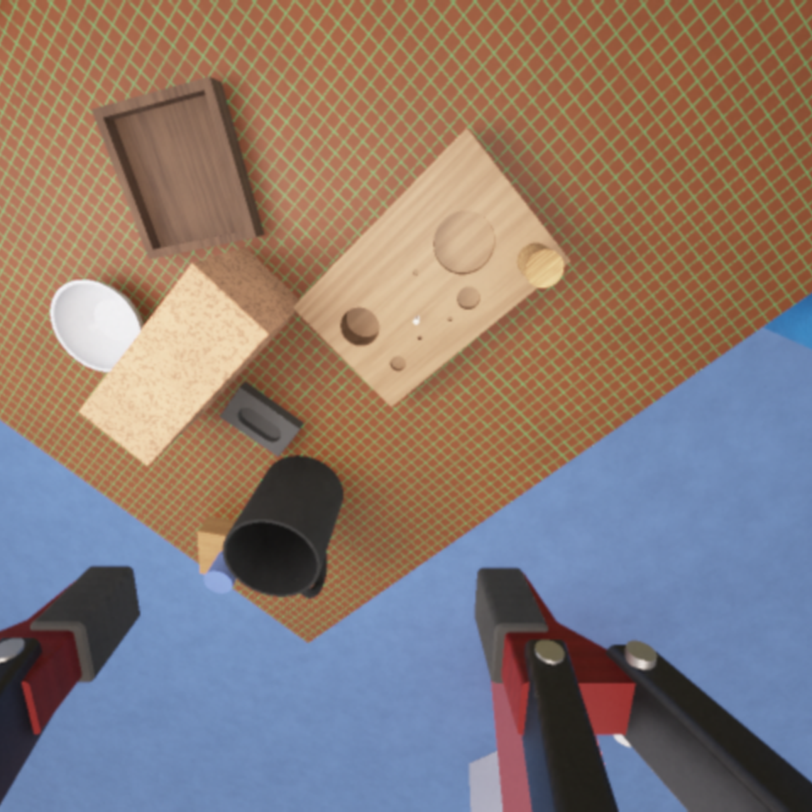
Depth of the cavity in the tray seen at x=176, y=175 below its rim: 0.5 in
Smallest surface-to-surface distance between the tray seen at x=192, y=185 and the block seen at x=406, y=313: 2.4 in
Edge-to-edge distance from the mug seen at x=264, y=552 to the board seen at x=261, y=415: 0.3 in
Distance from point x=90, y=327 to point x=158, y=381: 6.1 in
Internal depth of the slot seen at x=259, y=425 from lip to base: 0.4 in
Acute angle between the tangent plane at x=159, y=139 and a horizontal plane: 0°
